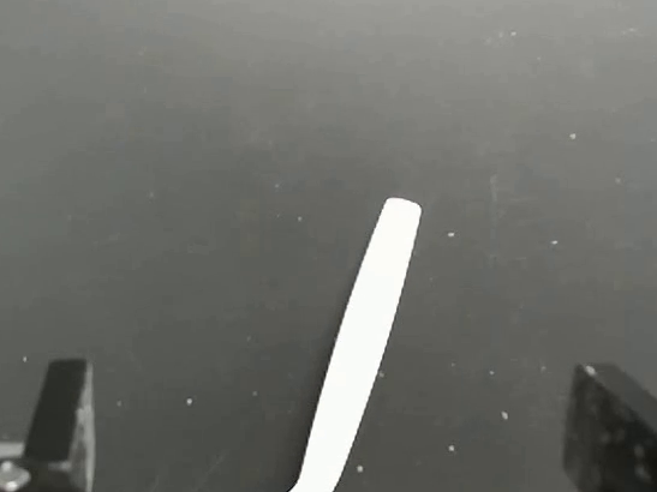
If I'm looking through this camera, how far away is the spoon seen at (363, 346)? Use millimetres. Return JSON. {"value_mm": 267}
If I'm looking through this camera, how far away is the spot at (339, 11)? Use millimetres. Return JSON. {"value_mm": 251}
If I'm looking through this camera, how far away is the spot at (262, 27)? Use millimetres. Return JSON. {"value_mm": 250}
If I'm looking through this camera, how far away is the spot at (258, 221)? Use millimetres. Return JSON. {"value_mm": 259}
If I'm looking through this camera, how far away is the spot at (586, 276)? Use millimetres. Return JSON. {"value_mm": 269}
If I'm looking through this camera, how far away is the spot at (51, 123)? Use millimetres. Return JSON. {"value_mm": 249}
